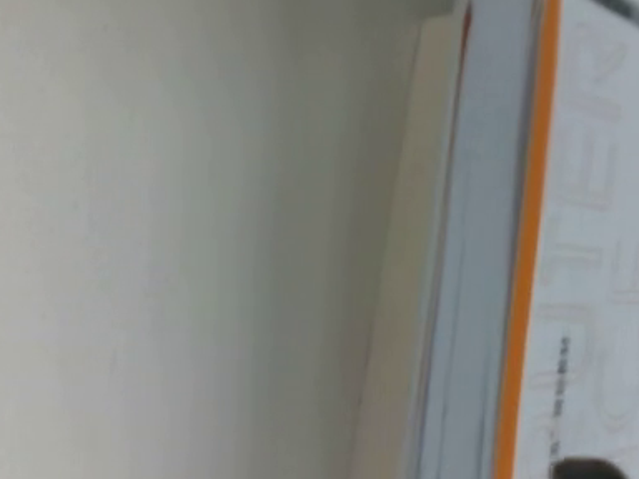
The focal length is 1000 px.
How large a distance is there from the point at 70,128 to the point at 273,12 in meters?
0.07

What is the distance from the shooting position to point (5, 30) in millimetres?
196

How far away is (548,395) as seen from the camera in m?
0.23

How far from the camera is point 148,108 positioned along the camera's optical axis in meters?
0.22

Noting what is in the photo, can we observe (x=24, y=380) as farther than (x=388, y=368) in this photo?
No

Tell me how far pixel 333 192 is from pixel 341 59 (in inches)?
1.38

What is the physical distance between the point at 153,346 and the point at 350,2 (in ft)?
0.35

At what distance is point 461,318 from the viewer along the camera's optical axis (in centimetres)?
22.6

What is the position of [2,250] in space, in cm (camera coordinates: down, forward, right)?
(0.2, 19.7, -6.1)

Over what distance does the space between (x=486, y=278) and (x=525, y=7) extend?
0.06 m

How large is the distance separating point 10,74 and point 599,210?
0.14 meters

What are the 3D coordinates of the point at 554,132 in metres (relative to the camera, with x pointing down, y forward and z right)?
(-0.024, 0.227, 0.053)

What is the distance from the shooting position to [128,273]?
0.22 m

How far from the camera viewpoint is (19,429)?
0.659ft

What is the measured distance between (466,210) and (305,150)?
0.166 feet

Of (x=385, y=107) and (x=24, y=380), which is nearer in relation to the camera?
(x=24, y=380)

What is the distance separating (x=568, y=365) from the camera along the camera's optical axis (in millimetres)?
236

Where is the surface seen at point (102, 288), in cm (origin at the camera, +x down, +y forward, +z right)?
(1.0, 21.4, -4.6)

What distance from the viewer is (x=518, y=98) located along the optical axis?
222mm

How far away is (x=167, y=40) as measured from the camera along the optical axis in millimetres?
225
